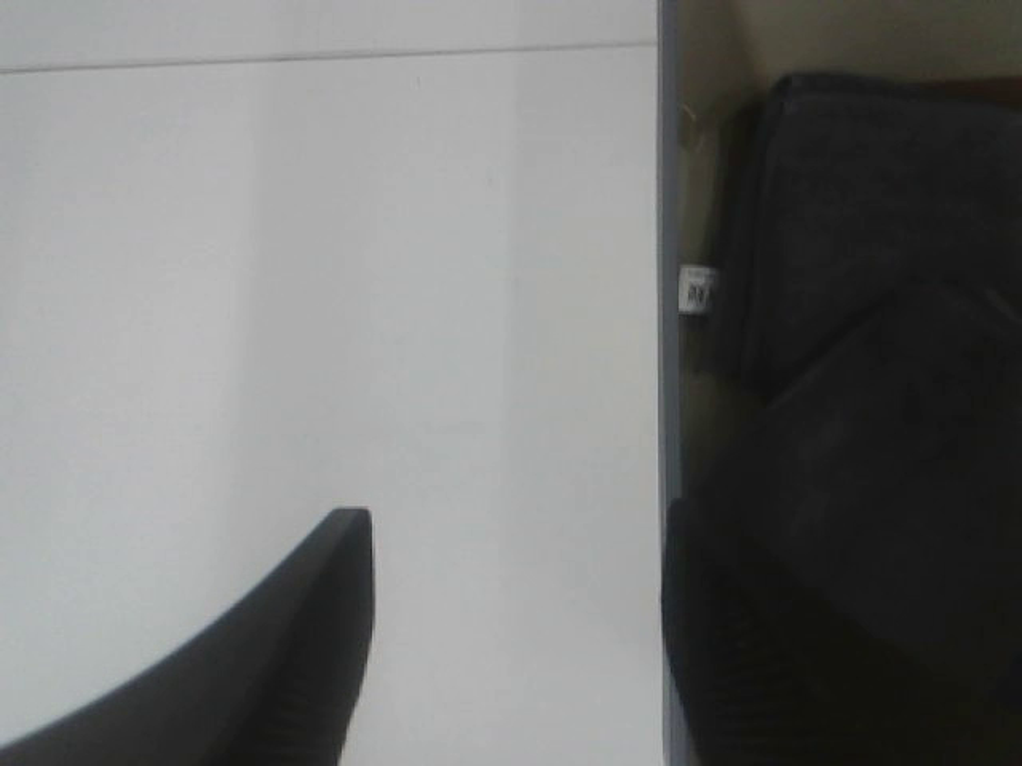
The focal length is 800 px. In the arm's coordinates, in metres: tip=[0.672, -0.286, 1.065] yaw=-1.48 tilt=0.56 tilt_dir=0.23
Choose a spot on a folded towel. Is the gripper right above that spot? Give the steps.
Folded towel: pixel (871, 241)
Going straight down, the gripper lands at: (546, 525)
Gap right in the picture ≈ 0.167 m
Gap up in the picture ≈ 0.144 m
Picture right, in the arm's axes = (cos(yaw), sin(yaw)) = (cos(-1.48), sin(-1.48)) = (0.091, -0.996)
Picture up, in the arm's axes = (-sin(yaw), cos(yaw)) = (0.996, 0.091)
Move = gap right · picture right + gap up · picture up = 0.167 · (0.091, -0.996) + 0.144 · (0.996, 0.091) = (0.159, -0.153) m
New position = tip + move = (0.672, -0.286) + (0.159, -0.153) = (0.831, -0.439) m
Length of the move = √(0.159² + (-0.153)²) = 0.221 m
Lined up (within 0.02 m)? 0.221 ≥ 0.02, so no
